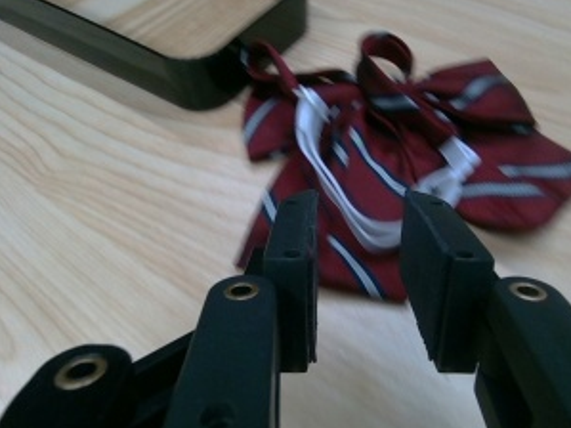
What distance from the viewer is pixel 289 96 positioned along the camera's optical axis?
18.8 cm

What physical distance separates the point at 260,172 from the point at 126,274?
66 millimetres

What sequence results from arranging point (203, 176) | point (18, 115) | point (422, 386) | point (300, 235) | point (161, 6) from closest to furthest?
1. point (300, 235)
2. point (422, 386)
3. point (203, 176)
4. point (18, 115)
5. point (161, 6)

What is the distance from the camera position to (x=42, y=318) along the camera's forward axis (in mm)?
154

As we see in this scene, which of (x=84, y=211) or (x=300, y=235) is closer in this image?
(x=300, y=235)

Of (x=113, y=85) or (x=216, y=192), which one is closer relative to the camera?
(x=216, y=192)

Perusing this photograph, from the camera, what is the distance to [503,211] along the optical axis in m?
0.152

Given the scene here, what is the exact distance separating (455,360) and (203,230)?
0.114 meters

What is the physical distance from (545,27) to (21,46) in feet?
0.975

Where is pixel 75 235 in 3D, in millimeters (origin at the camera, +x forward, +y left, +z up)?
(172, 82, -9)

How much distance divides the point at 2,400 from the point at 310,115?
0.143 meters

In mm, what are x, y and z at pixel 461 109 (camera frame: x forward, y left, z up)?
(173, -76, 45)

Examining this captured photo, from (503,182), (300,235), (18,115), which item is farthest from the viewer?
(18,115)

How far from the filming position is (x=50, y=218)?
178 mm

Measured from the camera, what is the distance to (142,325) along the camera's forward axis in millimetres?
149

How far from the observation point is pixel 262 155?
18.2 cm

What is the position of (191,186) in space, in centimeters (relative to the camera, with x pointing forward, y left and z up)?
(18.1, 3.9, 1.2)

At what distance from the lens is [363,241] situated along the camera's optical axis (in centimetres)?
15.0

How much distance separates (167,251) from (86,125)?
8.6 cm

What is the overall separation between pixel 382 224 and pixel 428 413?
0.063 meters

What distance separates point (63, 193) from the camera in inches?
7.25

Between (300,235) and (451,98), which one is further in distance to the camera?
(451,98)

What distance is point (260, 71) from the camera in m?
0.201
